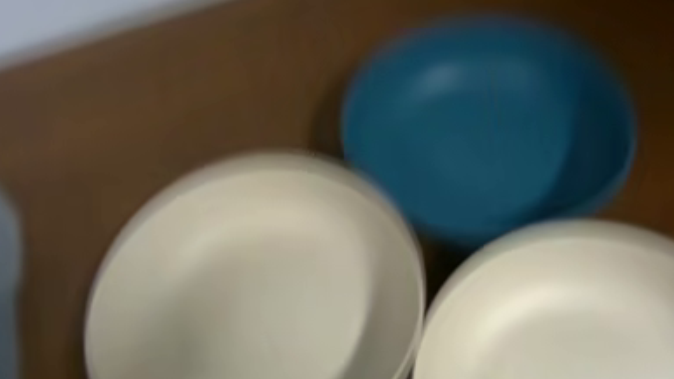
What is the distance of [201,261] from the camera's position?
0.406 metres

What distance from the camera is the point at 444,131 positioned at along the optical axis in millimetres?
459

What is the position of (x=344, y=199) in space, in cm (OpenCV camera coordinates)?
(0.6, 0.8, 38.6)

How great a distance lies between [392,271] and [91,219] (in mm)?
245

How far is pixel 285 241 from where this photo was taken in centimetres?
41.0

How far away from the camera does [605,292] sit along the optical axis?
35.4 centimetres

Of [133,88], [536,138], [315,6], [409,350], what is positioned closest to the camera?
[409,350]

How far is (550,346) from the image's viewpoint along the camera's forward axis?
13.60 inches

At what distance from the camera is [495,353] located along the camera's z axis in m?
0.347

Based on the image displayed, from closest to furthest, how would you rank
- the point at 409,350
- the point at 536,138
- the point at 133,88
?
the point at 409,350, the point at 536,138, the point at 133,88

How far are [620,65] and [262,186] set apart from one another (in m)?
0.322

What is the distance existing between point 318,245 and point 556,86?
0.231m

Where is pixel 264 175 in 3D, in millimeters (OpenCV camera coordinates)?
(-50, -9, 401)

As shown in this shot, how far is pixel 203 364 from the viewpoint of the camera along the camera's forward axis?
0.369m

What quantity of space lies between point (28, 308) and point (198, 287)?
0.408 feet

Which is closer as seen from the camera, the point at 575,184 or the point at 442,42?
the point at 575,184

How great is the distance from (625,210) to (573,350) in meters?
0.118

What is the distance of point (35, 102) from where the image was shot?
538 millimetres

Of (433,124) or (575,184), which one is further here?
(433,124)

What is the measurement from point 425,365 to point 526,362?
0.235ft

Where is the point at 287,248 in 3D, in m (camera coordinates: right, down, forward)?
(-0.035, 0.043, 0.408)

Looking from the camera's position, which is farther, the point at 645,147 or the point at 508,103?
the point at 508,103

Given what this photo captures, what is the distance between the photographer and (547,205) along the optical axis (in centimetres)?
40.8
